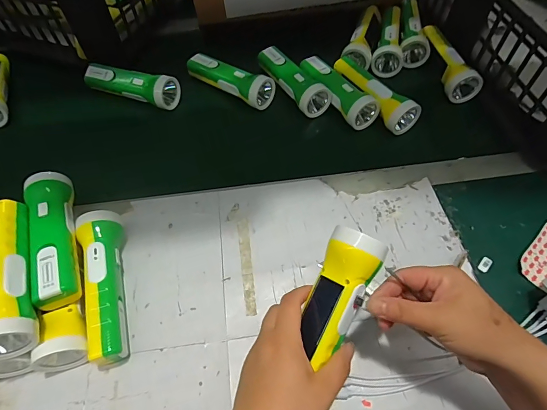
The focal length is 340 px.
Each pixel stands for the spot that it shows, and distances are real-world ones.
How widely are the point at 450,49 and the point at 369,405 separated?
56.4 centimetres

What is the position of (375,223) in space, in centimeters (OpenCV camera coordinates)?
(13.3, 2.4, 44.9)

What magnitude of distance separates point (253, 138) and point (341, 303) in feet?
1.155

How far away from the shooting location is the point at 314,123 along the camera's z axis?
564 mm

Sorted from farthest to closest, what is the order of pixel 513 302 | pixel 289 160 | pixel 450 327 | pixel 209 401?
pixel 289 160 → pixel 513 302 → pixel 209 401 → pixel 450 327

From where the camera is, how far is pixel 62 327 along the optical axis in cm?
34.5

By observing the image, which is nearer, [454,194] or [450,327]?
[450,327]

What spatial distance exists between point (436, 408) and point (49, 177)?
50.6 centimetres

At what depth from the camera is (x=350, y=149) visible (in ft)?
1.817

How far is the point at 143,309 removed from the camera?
1.295 ft

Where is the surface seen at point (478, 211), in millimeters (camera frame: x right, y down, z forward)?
(272, 9, 456)

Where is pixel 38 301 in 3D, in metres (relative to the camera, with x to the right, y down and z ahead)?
(-0.232, 0.096, 0.336)

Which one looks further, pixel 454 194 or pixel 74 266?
pixel 454 194

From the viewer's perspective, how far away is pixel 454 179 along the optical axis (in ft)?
1.593

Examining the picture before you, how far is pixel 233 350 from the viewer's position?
1.213ft

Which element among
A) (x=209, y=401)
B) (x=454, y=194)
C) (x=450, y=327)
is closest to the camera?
(x=450, y=327)

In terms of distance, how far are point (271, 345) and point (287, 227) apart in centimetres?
18.4

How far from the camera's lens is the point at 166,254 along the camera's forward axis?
0.431m

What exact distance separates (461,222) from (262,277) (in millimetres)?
270

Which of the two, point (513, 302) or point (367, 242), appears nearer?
point (367, 242)

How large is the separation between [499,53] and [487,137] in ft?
0.415

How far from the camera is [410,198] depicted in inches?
18.37

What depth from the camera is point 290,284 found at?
16.07 inches
